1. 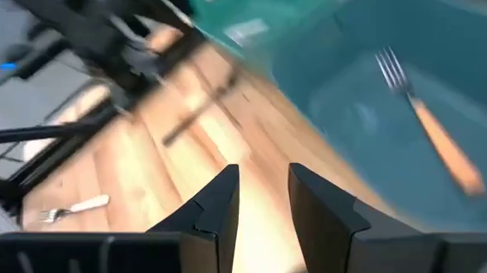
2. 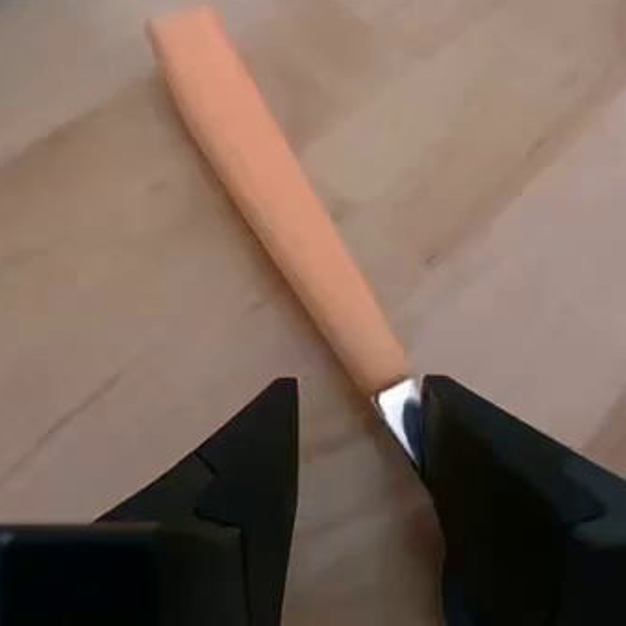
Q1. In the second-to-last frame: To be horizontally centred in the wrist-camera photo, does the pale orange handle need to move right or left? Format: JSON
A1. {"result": "left"}

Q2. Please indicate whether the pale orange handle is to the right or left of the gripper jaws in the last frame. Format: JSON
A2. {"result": "left"}

